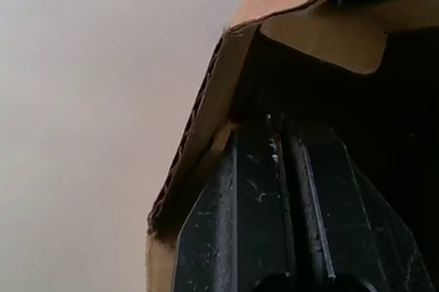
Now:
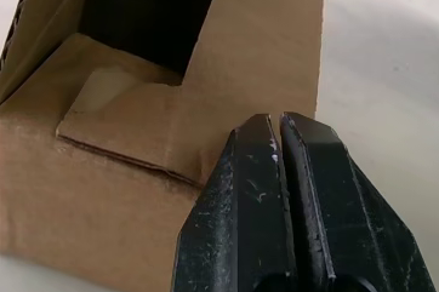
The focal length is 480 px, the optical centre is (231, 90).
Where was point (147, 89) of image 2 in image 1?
hidden
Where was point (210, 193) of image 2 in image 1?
on the gripper
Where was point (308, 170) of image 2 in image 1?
on the gripper
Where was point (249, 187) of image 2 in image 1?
on the gripper
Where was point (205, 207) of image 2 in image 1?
on the gripper
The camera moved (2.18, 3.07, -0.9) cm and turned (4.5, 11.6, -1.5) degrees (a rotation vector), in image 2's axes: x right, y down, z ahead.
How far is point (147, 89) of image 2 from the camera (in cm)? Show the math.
Same point in image 1: hidden, so can't triangulate
Depth ≈ 10.2 cm
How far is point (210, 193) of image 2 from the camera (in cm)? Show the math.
Same point in image 1: it moves with the camera, so can't triangulate
Depth ≈ 7.2 cm
